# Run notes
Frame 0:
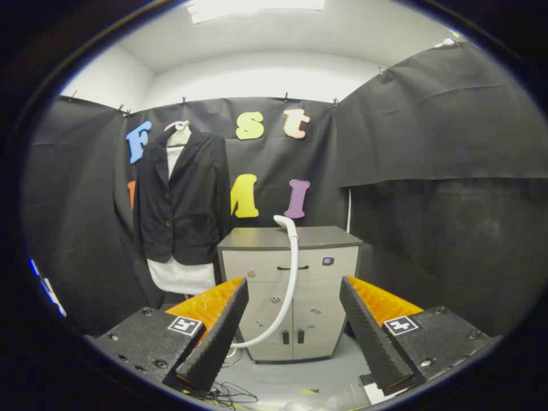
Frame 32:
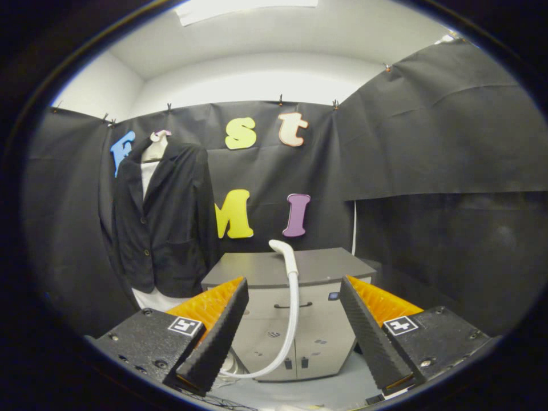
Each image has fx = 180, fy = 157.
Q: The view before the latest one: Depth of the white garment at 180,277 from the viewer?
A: The distance between the lens and the white garment at 180,277 is 0.65 meters.
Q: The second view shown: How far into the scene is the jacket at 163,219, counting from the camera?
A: The jacket at 163,219 lies at roughly 0.55 meters from the camera.
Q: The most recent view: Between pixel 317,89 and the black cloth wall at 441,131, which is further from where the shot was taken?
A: Depth comparison of the black cloth wall at 441,131 and pixel 317,89: the farther is pixel 317,89.
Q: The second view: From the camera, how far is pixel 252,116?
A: The camera is separated from pixel 252,116 by 1.12 meters.
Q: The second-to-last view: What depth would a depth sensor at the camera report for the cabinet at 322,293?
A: Judging by eye, the cabinet at 322,293 is 0.64 meters from the camera.
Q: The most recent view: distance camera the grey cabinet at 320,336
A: From the lens, the grey cabinet at 320,336 is about 0.47 meters away.
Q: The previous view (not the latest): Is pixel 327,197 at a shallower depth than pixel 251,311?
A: no
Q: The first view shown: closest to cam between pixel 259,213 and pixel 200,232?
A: Between pixel 259,213 and pixel 200,232, the one closer to the camera is pixel 200,232.
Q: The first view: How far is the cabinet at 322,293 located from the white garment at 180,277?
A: The Euclidean distance from the cabinet at 322,293 to the white garment at 180,277 measures 0.59 meters.
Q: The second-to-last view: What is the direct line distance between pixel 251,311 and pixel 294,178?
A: The real-world distance between pixel 251,311 and pixel 294,178 is approximately 1.01 meters.
